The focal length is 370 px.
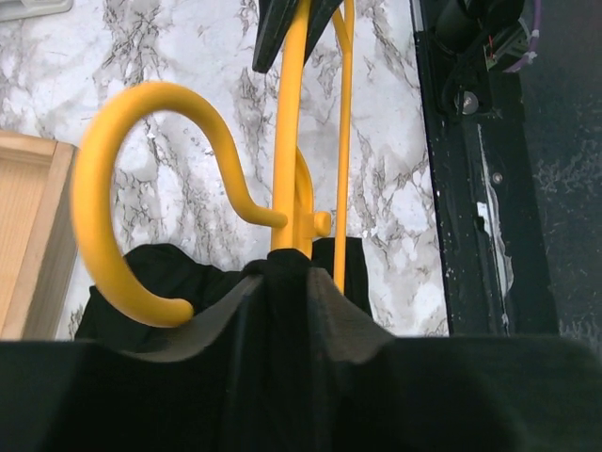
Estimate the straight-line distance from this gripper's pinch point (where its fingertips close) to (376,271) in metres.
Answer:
0.265

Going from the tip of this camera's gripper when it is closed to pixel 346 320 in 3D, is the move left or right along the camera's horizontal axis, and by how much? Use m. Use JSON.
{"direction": "right", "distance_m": 0.018}

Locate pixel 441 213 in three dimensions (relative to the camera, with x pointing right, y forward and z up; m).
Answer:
(0.156, 0.419, 0.020)

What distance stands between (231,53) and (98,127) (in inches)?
15.74

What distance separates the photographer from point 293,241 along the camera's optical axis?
0.152 meters

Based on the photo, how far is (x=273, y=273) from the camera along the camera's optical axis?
136mm

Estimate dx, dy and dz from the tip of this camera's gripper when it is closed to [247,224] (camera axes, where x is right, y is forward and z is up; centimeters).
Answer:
(-5.3, 24.1, 2.5)

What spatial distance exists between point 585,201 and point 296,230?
446mm

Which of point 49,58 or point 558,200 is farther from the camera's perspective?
point 558,200

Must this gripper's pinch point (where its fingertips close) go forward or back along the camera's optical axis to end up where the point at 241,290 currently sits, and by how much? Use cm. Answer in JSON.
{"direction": "back", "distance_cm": 2.9}

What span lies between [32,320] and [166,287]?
0.371 feet

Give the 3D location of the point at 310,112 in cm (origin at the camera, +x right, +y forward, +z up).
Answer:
(0.7, 41.9, 13.5)

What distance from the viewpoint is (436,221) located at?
0.418 metres

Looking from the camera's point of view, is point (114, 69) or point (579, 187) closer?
point (114, 69)

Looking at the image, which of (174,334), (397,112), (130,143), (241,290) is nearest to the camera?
(174,334)

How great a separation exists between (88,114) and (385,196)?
33.3cm

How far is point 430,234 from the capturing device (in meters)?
0.411

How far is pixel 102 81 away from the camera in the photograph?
397 millimetres

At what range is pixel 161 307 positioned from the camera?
85 mm

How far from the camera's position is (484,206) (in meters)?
0.425

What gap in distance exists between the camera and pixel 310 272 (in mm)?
141

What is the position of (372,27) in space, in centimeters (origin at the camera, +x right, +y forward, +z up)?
(8.2, 44.7, 24.8)

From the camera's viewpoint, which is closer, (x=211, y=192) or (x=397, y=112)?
(x=211, y=192)

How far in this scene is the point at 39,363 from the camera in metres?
0.036

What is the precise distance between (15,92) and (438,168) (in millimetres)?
469

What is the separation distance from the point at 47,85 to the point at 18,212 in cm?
14.1

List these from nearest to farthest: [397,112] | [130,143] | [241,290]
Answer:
[241,290], [130,143], [397,112]
